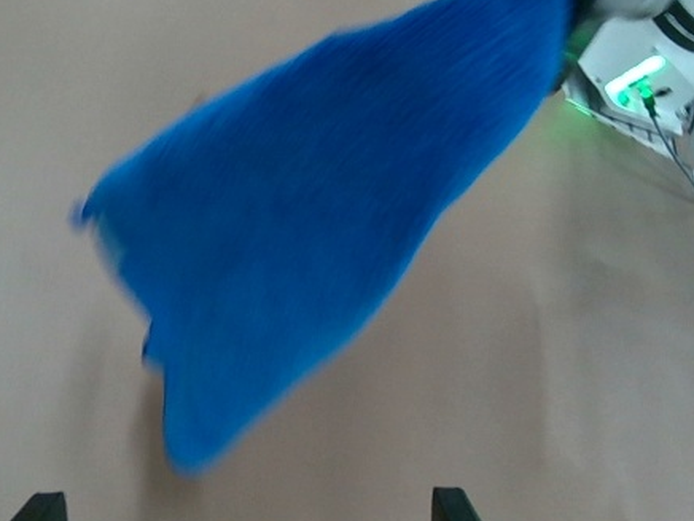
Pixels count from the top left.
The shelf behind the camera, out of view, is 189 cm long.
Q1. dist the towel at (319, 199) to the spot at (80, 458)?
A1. approx 0.293 m

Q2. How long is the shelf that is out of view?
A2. 189 cm

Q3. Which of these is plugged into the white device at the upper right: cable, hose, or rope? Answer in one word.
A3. Cable

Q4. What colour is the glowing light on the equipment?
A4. The glowing light is green.

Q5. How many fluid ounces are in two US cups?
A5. Two US cups hold 16 US fluid ounces.

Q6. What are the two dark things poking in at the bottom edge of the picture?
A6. Tips of the gripper's fingers

